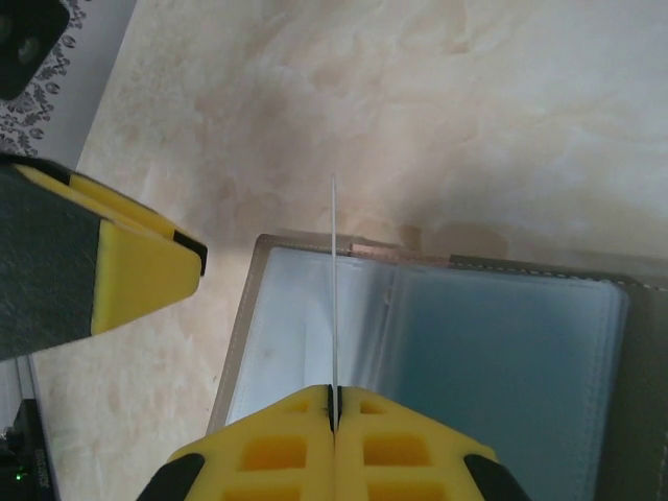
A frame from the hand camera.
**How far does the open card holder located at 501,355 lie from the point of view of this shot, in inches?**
4.1 in

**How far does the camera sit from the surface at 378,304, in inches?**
5.4 in

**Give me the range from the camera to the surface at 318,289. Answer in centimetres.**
15.5 cm

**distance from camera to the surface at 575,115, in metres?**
0.113 m

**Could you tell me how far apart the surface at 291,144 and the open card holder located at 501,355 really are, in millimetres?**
142 mm

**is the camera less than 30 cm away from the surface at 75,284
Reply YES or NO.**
YES

